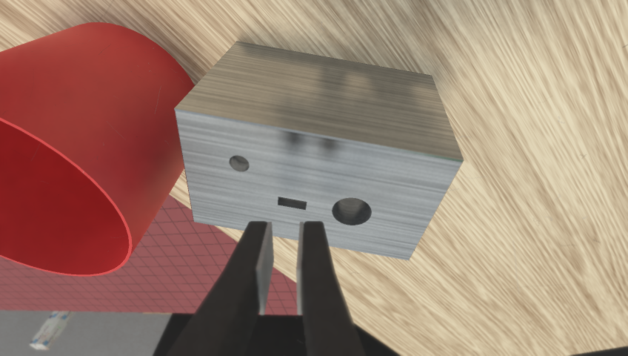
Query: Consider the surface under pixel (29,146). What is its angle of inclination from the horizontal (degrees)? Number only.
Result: 88
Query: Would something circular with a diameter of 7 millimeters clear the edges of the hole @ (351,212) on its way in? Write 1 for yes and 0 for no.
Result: 1
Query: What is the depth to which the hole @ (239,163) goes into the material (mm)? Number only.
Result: 4
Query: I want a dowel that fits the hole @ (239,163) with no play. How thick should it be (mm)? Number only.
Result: 7
